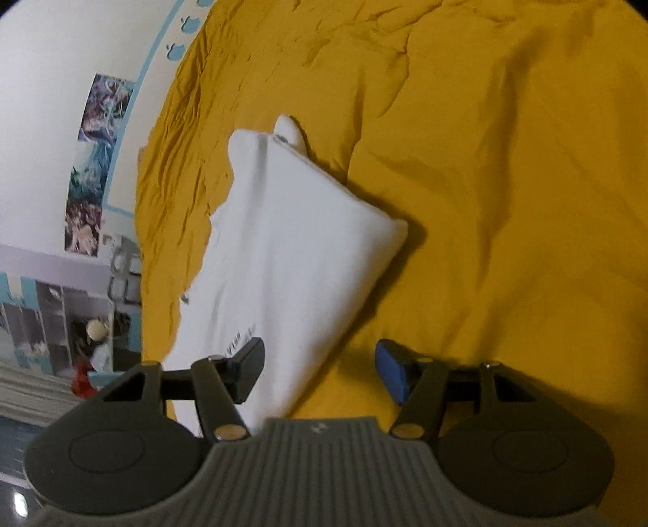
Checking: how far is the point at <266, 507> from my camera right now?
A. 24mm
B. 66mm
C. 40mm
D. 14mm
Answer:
C
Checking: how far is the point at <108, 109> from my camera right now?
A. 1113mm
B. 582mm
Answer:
A
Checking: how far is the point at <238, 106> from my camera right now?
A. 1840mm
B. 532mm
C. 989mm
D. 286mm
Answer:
B
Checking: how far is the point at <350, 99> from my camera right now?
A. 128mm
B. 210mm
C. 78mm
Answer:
B
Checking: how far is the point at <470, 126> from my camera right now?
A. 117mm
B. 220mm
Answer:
A
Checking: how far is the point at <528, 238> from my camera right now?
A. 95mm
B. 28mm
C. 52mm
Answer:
A
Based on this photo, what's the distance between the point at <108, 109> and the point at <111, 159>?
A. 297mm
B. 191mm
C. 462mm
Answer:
A
